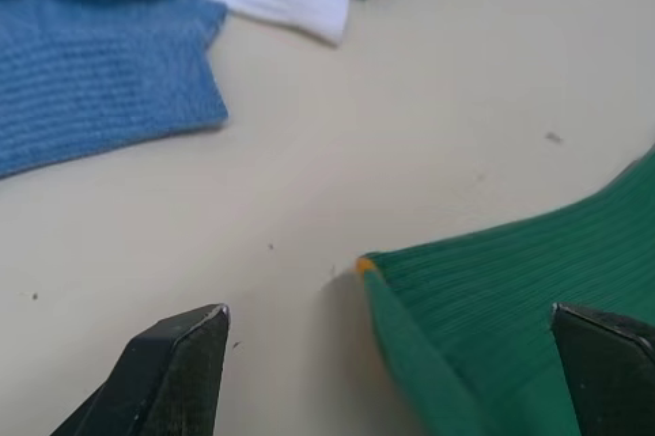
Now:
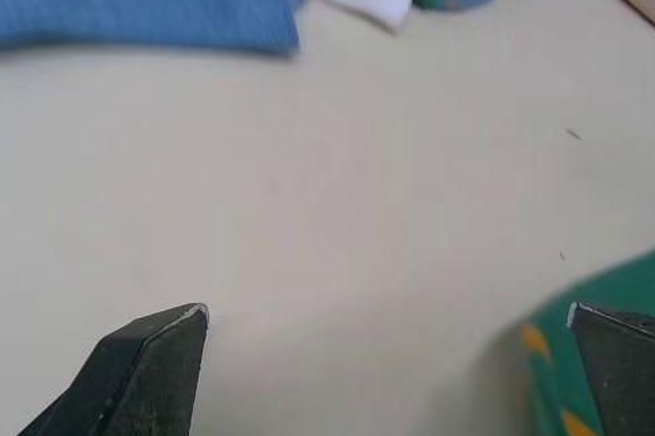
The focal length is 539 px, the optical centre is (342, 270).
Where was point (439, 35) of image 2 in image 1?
[384, 25]
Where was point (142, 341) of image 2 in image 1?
on the gripper
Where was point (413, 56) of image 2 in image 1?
[360, 64]
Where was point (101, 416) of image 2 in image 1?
on the gripper
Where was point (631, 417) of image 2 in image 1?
on the gripper
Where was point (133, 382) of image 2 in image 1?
on the gripper
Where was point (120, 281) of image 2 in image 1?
out of view
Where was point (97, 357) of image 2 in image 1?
on the gripper
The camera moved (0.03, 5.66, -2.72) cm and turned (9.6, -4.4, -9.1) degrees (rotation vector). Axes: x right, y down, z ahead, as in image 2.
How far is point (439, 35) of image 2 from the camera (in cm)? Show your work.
Match in image 1: (384, 25)
Lens distortion: small
Without the rotation = (384, 25) rotated by (-9.6, 4.4, 9.1) degrees = (452, 137)
Shift in y = 137 - 35 = 102 px
Pixels from centre = 137 - 270 = -133 px
Depth = (focal length × move down - pixels from centre × move ahead) / shift = (539 × 5.66 - (-133) × (-2.72)) / 102 = (3050.74 - 361.76) / 102 = 2688.98 / 102 = 26.4 cm
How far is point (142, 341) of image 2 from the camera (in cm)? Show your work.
Match in image 1: it moves with the camera, so can't triangulate
Depth ≈ 7.5 cm
